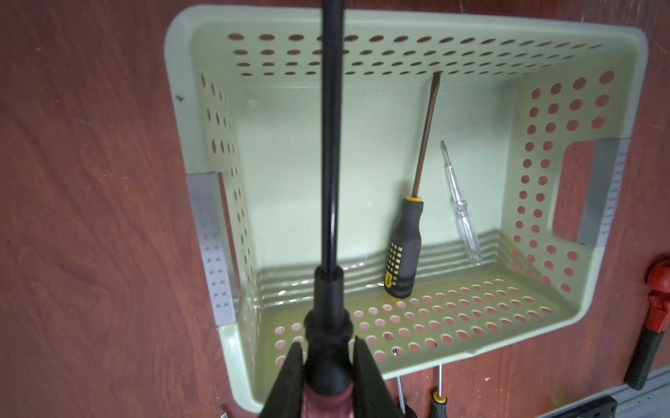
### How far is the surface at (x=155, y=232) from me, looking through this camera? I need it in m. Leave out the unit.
0.193

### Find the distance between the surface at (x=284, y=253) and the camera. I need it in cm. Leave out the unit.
21.7

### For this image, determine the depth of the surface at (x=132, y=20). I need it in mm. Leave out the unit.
161

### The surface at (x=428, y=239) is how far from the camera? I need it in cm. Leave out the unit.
24.9

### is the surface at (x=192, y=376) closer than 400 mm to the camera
yes

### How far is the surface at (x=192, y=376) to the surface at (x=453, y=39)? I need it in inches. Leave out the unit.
13.1

